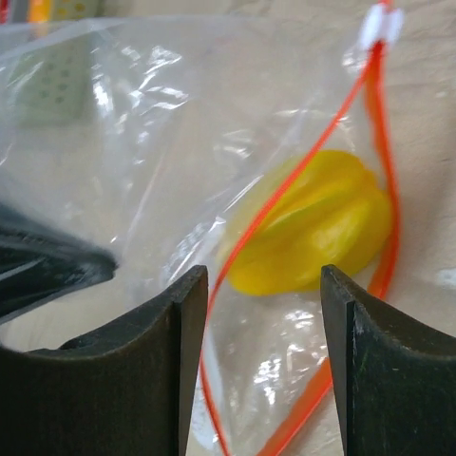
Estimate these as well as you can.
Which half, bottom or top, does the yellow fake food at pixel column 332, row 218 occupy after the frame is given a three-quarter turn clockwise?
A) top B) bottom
A
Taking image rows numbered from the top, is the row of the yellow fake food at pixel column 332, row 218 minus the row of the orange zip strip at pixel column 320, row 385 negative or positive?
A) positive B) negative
B
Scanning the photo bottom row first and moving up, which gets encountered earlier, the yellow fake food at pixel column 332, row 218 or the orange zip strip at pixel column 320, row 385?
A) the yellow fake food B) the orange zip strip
B
